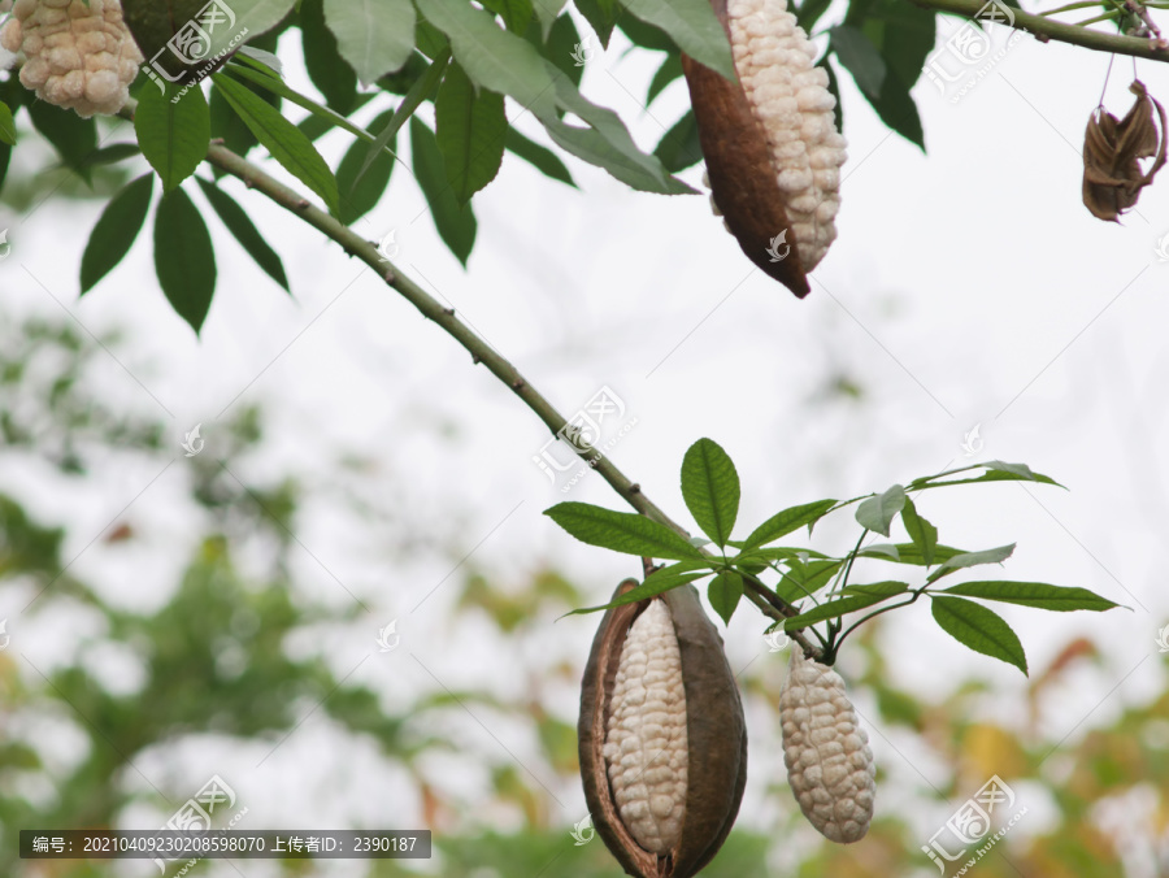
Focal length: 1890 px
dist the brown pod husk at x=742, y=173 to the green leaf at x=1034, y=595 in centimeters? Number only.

26.9

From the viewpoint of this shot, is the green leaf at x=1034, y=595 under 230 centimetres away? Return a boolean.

true

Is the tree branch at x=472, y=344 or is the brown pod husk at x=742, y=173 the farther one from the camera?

tree branch

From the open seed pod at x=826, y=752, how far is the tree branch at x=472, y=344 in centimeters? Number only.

30.7

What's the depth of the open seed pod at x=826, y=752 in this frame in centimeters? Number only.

97.3

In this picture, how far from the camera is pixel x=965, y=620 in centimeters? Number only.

100.3

